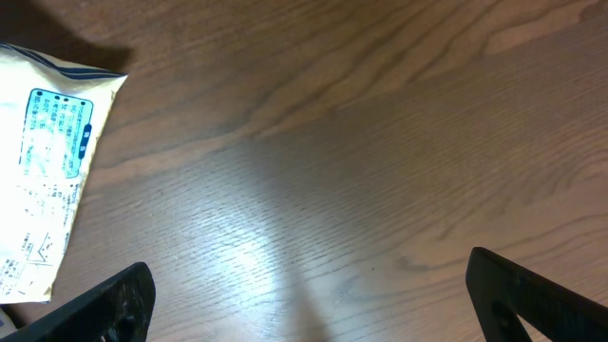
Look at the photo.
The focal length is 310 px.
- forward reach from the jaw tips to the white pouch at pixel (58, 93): 12.5 centimeters.
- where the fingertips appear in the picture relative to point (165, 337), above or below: Above.
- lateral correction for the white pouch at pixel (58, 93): Left.
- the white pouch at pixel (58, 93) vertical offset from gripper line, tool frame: 3.4 centimeters up.
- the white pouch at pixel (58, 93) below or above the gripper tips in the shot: Above.
